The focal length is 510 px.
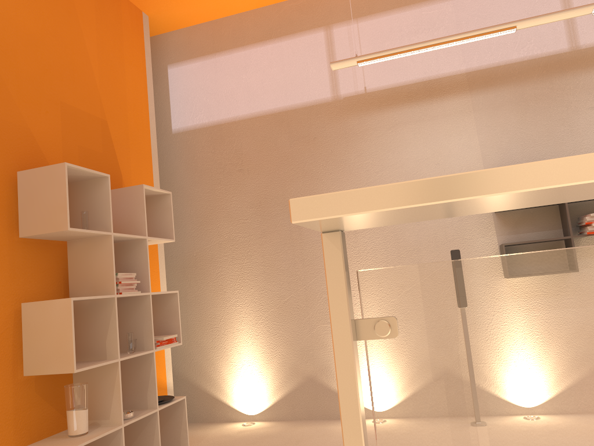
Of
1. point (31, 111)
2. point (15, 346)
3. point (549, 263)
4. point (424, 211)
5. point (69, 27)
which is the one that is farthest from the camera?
point (69, 27)

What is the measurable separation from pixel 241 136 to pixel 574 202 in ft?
9.54

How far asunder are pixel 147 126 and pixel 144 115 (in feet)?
0.32

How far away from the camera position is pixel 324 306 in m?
4.52

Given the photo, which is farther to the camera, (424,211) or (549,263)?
(549,263)

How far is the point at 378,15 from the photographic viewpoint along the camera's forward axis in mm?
4613

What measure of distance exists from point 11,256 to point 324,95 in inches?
114

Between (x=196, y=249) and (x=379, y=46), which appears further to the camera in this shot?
(x=196, y=249)

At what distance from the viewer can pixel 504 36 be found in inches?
168

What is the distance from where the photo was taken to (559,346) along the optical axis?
68 cm

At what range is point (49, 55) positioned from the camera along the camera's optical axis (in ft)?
11.7

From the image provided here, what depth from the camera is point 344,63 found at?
13.0ft

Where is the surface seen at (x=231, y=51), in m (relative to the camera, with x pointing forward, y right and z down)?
(5.02, -0.64, -1.67)

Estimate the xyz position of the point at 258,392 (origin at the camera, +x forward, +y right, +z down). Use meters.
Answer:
(4.63, -0.35, 1.53)

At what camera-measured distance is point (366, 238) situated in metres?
4.47

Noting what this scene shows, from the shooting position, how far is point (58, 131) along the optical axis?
11.7ft

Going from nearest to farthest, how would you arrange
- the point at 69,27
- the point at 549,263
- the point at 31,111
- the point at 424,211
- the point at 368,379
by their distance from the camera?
1. the point at 424,211
2. the point at 549,263
3. the point at 31,111
4. the point at 69,27
5. the point at 368,379

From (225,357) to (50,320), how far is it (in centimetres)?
209

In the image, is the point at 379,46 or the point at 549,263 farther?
the point at 379,46

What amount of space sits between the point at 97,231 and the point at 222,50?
2.60 metres

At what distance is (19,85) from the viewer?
3.27 m

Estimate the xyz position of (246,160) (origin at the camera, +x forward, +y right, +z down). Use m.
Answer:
(4.87, -0.48, -0.59)

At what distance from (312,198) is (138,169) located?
13.4 ft
